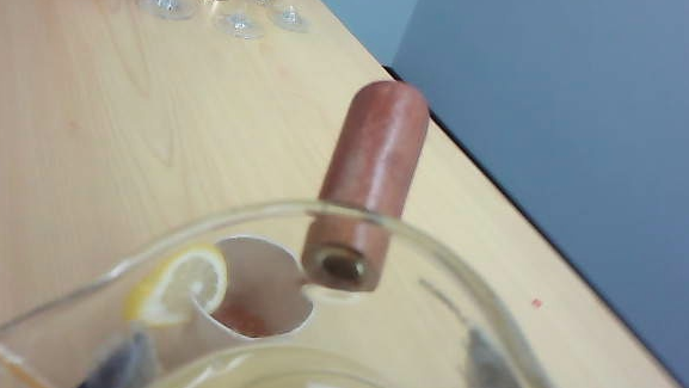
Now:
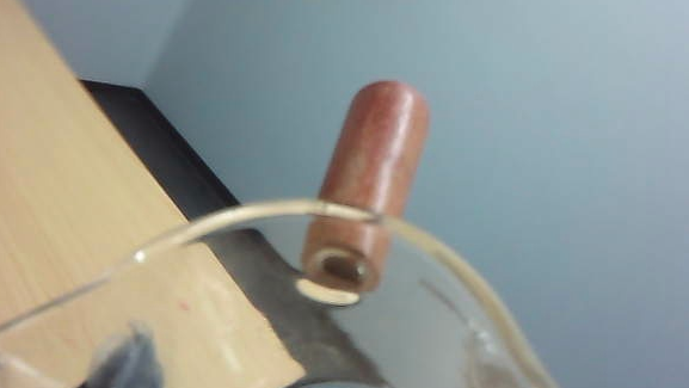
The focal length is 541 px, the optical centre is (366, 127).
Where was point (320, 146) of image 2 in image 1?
[573, 115]
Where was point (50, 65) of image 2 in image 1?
[348, 53]
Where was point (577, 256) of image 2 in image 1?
out of view
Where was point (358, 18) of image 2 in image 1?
out of view
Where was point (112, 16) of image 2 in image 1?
[356, 0]
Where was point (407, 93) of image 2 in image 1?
moved
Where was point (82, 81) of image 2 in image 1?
hidden
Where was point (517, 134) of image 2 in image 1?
out of view
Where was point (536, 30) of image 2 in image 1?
out of view
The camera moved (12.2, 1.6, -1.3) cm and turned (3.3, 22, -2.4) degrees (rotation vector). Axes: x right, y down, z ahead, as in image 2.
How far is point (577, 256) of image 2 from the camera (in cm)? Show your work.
Match in image 1: out of view, so can't triangulate
Depth ≈ 140.7 cm
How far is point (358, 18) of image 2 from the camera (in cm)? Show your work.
Match in image 1: out of view, so can't triangulate
Depth ≈ 181.6 cm
